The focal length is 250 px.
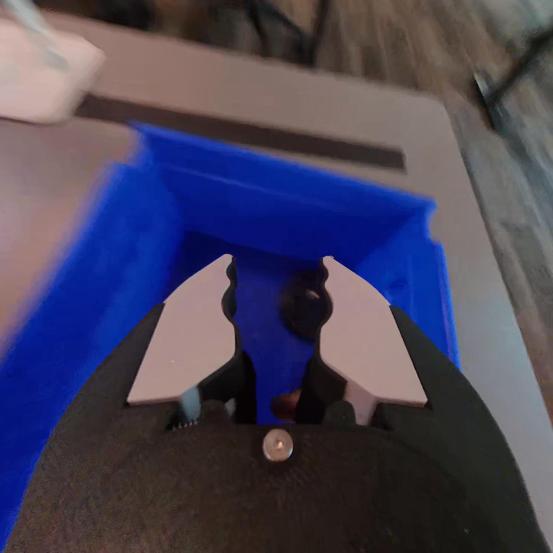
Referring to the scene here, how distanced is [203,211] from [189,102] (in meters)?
0.206

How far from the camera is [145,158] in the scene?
0.173 m

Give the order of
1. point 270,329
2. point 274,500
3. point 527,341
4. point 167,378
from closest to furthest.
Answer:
point 274,500 → point 167,378 → point 270,329 → point 527,341

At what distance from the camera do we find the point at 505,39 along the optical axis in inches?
87.33

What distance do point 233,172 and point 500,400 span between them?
1.023ft

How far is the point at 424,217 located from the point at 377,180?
0.543ft

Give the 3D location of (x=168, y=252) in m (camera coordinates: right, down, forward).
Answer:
(-0.099, -0.022, 0.227)

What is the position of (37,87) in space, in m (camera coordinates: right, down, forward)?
(-0.286, -0.225, 0.295)

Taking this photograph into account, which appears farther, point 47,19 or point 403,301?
point 47,19

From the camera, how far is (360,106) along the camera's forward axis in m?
0.381

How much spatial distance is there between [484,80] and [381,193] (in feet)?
8.486

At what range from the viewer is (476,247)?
0.992 feet

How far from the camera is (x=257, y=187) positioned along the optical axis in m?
0.193

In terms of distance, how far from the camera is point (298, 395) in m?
0.202

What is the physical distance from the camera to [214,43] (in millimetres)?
1553

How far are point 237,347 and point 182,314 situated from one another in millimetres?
25

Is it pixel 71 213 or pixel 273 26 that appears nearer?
pixel 71 213

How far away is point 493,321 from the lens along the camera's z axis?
0.264m

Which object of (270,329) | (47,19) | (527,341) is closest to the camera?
(270,329)

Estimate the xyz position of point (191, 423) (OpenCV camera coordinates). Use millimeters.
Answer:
(-23, 39, 67)

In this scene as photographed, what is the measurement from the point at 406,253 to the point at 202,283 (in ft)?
0.524

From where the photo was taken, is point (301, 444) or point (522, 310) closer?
point (301, 444)

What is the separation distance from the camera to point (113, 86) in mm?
320
